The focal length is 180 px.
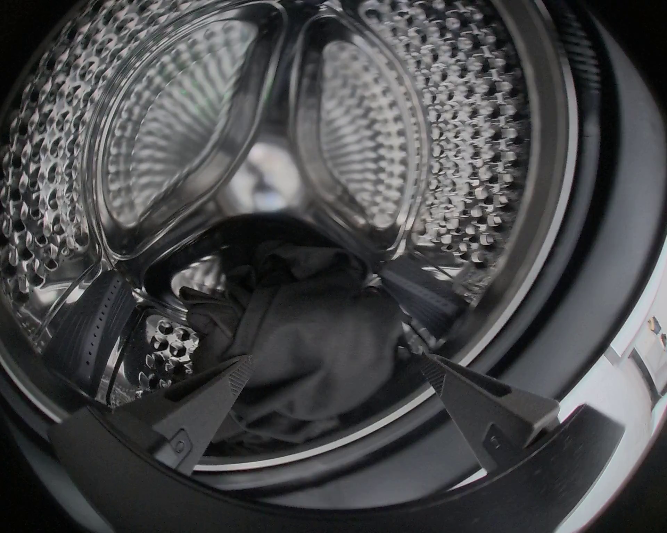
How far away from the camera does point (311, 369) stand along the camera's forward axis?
0.107 m

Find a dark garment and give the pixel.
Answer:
(312,333)

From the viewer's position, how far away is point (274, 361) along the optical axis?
10.6cm

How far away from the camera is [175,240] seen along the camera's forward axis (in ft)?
0.553

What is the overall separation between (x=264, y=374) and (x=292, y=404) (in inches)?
1.12

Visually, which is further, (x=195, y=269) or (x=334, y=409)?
(x=195, y=269)

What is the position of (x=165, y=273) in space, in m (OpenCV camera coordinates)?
(-0.228, 0.011, 0.193)

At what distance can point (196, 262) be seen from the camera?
200 millimetres

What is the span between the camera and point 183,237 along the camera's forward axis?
0.562ft

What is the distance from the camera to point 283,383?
0.105 metres

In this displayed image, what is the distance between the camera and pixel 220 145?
138 mm

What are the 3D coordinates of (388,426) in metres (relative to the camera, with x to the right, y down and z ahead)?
(0.043, 0.125, 0.108)

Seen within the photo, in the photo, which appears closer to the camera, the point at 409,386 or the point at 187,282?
the point at 409,386

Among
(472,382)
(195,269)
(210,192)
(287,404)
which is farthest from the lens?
(195,269)

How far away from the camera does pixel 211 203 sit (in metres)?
0.163

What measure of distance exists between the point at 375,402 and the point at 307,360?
6.8cm

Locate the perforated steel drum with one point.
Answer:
[459, 139]

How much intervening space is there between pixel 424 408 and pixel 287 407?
0.103 meters

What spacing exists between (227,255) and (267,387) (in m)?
0.166
